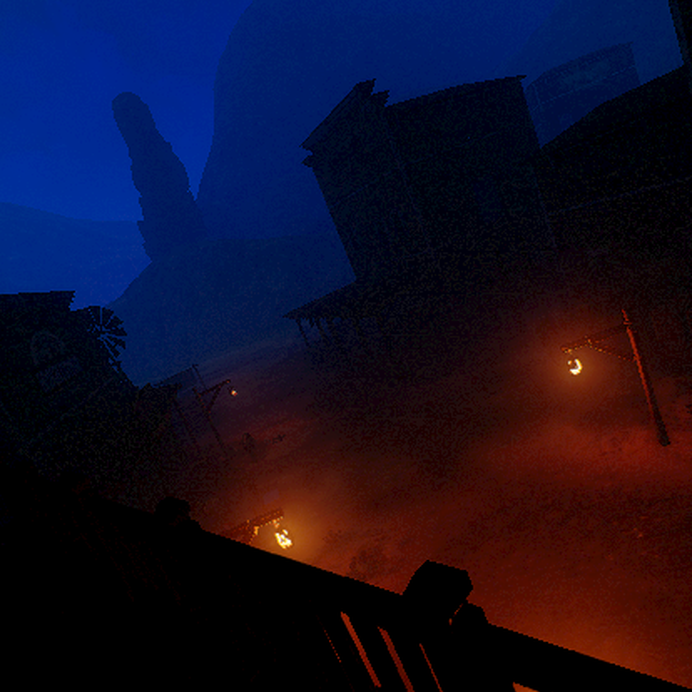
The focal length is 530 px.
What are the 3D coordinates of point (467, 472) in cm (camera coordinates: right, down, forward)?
(331, 343, 1426)

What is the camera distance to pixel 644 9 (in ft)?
235

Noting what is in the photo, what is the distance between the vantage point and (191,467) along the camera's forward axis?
21427 millimetres

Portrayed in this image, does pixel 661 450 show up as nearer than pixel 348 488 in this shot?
Yes

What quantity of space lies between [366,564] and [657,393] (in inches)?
356

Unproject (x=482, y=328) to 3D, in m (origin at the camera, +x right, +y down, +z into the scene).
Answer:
(6.77, -0.87, 25.90)

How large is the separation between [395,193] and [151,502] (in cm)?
1708

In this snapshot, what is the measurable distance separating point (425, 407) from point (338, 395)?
730cm

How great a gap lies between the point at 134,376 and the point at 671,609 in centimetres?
7491

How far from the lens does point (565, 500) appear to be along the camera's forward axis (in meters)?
11.3

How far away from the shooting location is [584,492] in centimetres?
1127

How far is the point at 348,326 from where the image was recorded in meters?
37.0

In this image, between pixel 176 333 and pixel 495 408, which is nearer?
pixel 495 408

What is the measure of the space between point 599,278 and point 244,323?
53.1 meters

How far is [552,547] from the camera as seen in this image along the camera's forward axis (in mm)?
10109

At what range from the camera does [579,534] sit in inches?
399

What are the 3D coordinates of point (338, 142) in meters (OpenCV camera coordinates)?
(-0.32, -10.69, 28.38)

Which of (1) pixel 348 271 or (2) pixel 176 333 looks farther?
(2) pixel 176 333

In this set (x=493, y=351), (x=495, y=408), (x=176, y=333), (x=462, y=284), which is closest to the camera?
(x=495, y=408)

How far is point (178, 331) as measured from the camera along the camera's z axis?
7535cm

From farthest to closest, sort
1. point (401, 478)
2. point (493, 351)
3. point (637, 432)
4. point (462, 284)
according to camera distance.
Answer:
point (462, 284), point (493, 351), point (401, 478), point (637, 432)

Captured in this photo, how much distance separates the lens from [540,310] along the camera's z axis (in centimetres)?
2660

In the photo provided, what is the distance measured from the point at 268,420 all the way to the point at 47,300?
11.4 m
